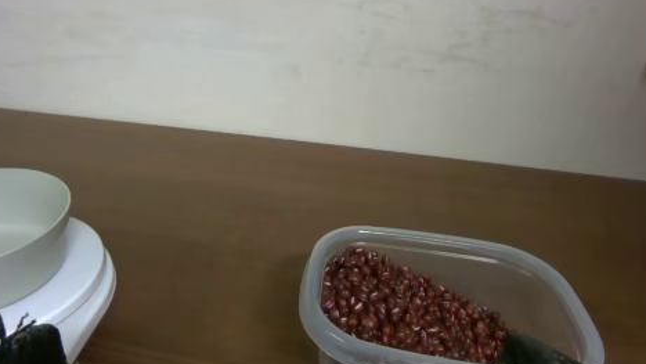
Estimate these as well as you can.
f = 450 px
The surface at (x=497, y=227) is at a depth of 48 cm.
The photo places the surface at (x=408, y=86) at a depth of 59 cm.
In this image, the depth of the surface at (x=643, y=172) is roughly 62 cm.
